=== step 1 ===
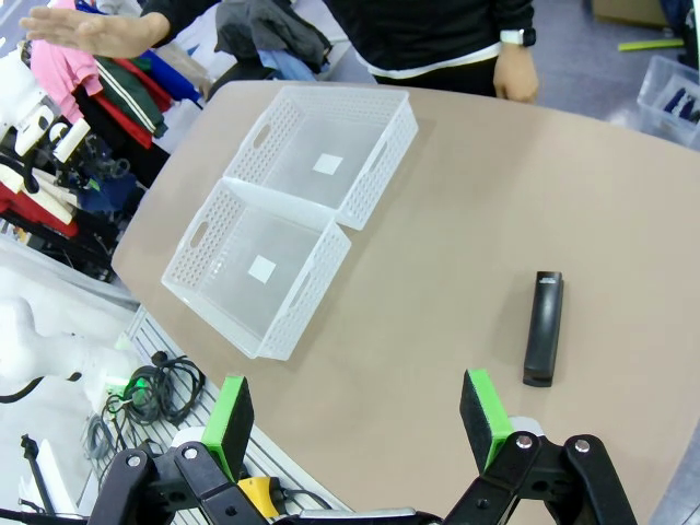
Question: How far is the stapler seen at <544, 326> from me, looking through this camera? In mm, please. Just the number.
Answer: 362

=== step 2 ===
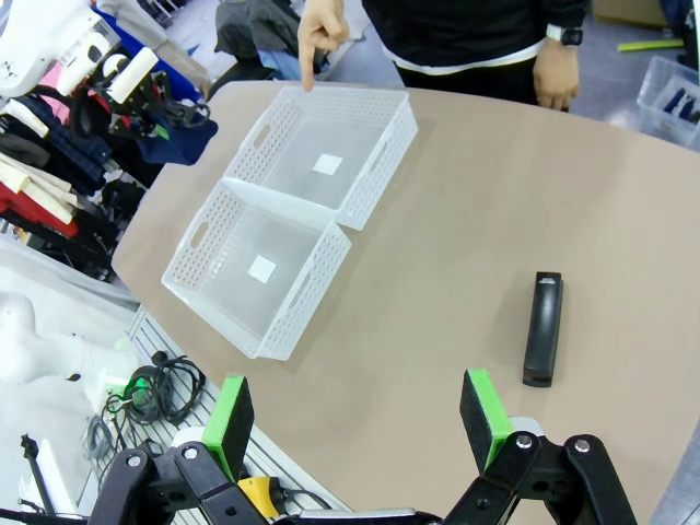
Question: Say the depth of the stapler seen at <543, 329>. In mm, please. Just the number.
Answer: 362

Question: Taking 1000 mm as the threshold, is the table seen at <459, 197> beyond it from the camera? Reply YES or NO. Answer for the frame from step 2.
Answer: NO

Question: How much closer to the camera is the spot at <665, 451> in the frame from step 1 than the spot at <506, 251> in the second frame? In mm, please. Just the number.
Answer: 173

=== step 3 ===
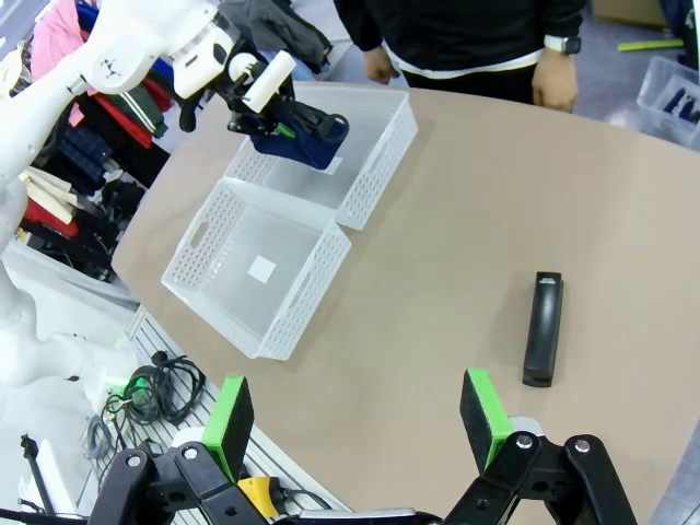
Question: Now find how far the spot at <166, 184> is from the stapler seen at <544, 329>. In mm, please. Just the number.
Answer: 912

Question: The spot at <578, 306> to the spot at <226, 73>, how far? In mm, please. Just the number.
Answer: 485

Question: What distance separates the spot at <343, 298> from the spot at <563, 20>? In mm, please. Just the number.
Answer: 551

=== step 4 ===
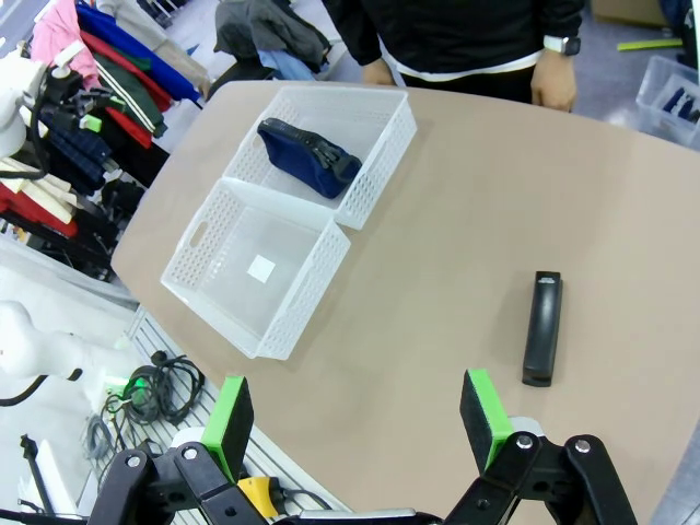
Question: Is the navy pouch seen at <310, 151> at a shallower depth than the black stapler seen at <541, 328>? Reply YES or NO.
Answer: NO

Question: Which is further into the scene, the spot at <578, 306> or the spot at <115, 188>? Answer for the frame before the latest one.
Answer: spot at <115, 188>

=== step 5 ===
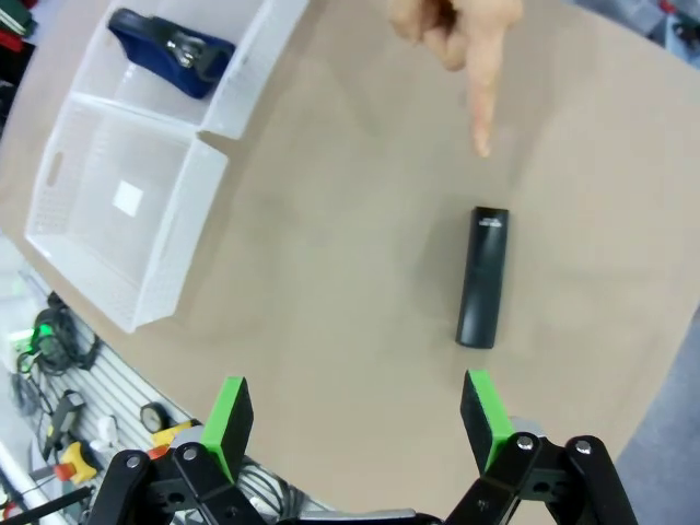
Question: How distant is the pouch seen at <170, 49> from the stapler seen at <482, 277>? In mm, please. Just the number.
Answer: 368

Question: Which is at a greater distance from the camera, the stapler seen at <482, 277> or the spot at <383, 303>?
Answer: spot at <383, 303>

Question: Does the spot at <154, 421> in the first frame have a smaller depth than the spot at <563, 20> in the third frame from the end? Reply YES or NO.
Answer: NO

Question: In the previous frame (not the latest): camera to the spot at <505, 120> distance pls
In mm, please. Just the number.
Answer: 518

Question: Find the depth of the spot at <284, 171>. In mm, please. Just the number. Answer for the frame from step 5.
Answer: 388

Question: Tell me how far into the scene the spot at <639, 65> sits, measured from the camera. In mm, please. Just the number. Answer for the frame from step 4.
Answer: 1350

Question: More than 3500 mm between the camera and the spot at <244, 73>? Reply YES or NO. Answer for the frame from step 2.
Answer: NO

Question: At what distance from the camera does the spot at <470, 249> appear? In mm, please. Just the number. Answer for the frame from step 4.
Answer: 475

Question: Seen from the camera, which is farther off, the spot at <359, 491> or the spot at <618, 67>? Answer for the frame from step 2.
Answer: spot at <618, 67>

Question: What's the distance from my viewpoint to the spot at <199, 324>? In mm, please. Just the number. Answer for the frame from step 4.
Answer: 659

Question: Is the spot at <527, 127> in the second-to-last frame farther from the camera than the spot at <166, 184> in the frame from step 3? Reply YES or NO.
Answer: NO

